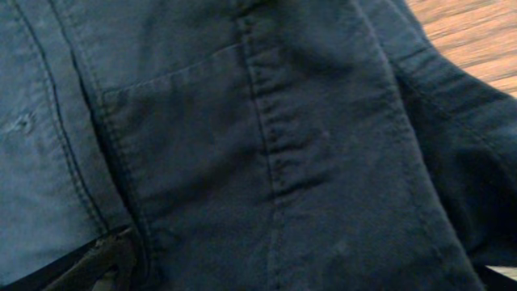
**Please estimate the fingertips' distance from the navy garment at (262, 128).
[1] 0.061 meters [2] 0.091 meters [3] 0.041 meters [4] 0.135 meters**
[3] 0.041 meters

